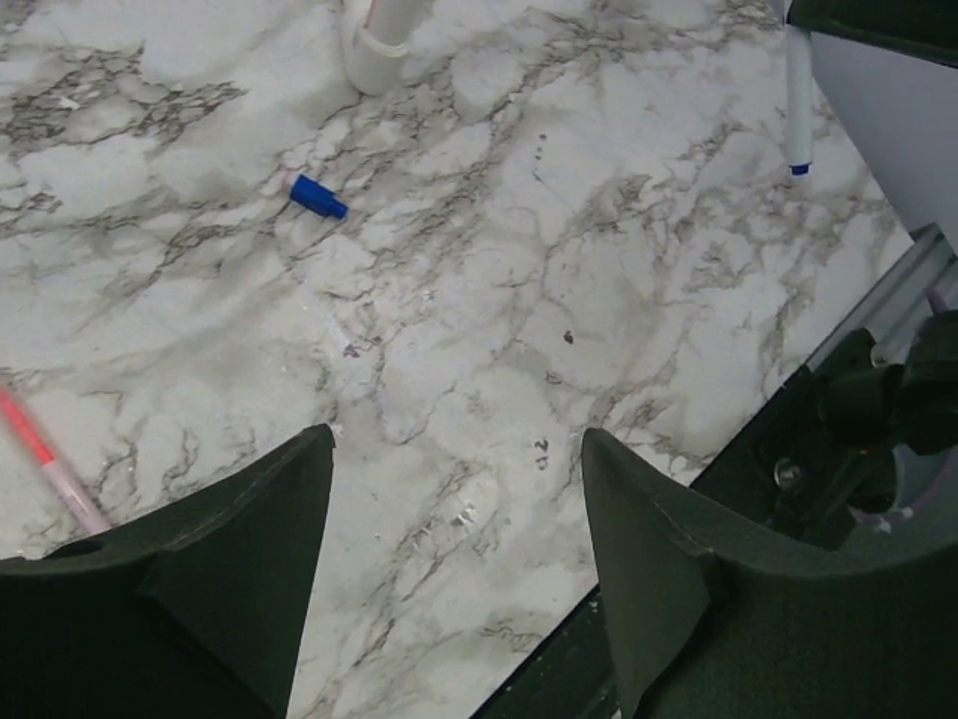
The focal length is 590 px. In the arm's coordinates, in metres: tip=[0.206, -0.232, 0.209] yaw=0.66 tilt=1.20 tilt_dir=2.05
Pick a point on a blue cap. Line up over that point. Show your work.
Blue cap: pixel (307, 193)
Where the gripper would land: (320, 493)
Offset right in the image ≈ -0.024 m
Offset up in the image ≈ 0.170 m
Image right, in the arm's axes = (cos(yaw), sin(yaw)) = (cos(0.66), sin(0.66)) = (0.790, 0.613)
Image up, in the arm's axes = (-sin(yaw), cos(yaw)) = (-0.613, 0.790)
Move = offset right × image right + offset up × image up = -0.024 × (0.790, 0.613) + 0.170 × (-0.613, 0.790) = (-0.123, 0.120) m
Target = tip + move = (0.206, -0.232) + (-0.123, 0.120) = (0.083, -0.112) m
Length of the move = √((-0.123)² + 0.120²) = 0.172 m
Lined up before moving (within 0.02 m)? 0.172 ≥ 0.02, so no
